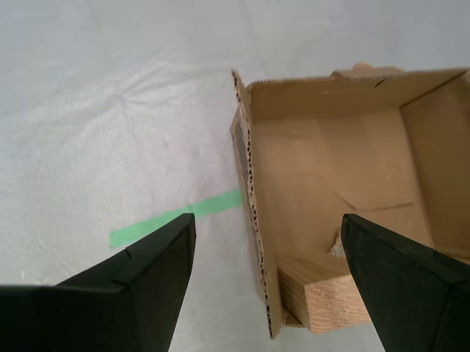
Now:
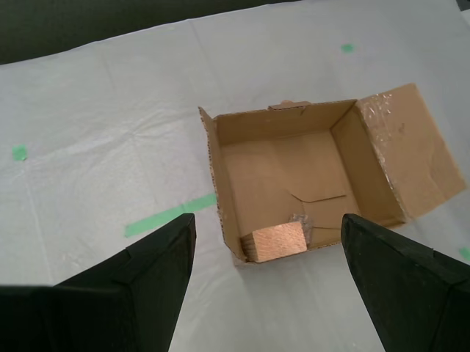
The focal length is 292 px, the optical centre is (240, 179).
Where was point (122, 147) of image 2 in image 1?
[107, 117]
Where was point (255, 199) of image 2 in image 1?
[292, 202]
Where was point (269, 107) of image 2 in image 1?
[335, 74]
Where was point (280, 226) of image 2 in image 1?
[347, 278]
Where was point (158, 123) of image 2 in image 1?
[161, 83]
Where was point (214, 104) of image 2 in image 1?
[240, 60]
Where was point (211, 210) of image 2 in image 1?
[230, 215]
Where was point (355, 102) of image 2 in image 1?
[463, 73]
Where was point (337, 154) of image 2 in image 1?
[407, 144]
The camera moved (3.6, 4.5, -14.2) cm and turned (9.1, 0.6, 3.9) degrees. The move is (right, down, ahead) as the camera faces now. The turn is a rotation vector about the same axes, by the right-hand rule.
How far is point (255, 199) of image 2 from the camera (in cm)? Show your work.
Match in image 1: (292, 202)
Lens distortion: small
Without the rotation = (292, 202) rotated by (-9.1, -0.6, -3.9) degrees = (293, 246)
Shift in y = 246 − 199 = 47 px
Pixels from centre = 246 − 179 = 67 px
Depth = (focal length × move down − pixels from centre × move ahead) ÷ shift = (292 × 4.5 − 67 × (-14.2)) ÷ 47 = (1314 − (-951.4)) ÷ 47 = 2265.4 ÷ 47 = 48.2 cm
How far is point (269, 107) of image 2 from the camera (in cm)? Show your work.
Match in image 1: (335, 74)
Lens distortion: small
Without the rotation = (335, 74) rotated by (-9.1, -0.6, -3.9) degrees = (322, 118)
Shift in x = 322 − 269 = 53 px
Pixels from centre = 322 − 240 = 82 px
Depth = (focal length × move right − pixels from centre × move ahead) ÷ shift = (292 × 3.6 − 82 × (-14.2)) ÷ 53 = (1051.2 − (-1164.4)) ÷ 53 = 2215.6 ÷ 53 = 41.8 cm
